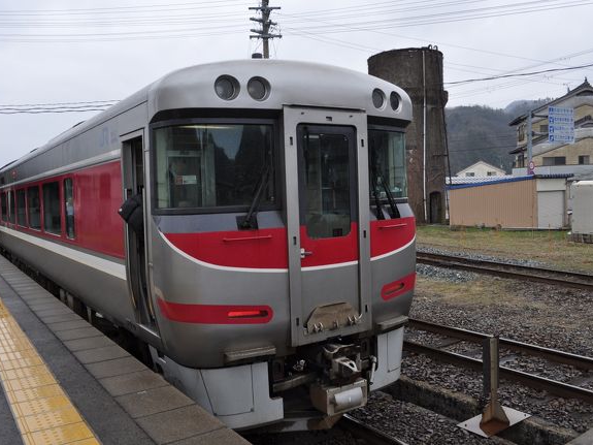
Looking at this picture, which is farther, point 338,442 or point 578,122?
point 578,122

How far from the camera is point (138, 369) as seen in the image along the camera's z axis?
4.77m

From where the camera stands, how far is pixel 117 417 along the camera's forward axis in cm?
379

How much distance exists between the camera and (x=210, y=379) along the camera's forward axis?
4.02 metres

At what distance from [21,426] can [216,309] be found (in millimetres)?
1544

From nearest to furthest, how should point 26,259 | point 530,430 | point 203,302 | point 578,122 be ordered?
point 203,302 < point 530,430 < point 26,259 < point 578,122

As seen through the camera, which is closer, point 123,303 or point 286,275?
point 286,275

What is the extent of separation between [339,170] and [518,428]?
108 inches

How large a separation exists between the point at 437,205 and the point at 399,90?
2653cm

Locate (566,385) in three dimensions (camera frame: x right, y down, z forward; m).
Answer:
(2.64, 1.59, 5.38)

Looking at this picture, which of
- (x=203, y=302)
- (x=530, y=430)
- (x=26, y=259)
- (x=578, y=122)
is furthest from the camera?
(x=578, y=122)

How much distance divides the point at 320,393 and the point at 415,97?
28.0m

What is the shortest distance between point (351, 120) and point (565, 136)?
30.3 metres

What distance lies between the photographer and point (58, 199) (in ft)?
24.3

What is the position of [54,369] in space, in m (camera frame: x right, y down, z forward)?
(-2.19, 1.32, 4.92)

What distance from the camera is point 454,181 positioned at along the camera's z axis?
44.3 m

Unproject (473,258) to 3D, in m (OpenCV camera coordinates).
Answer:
(4.88, 0.99, 15.13)

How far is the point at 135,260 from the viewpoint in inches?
190

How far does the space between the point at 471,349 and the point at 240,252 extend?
14.2 feet

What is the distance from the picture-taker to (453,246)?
19115mm

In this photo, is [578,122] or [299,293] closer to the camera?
[299,293]

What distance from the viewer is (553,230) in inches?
890

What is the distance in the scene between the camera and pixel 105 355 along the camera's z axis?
17.3 feet
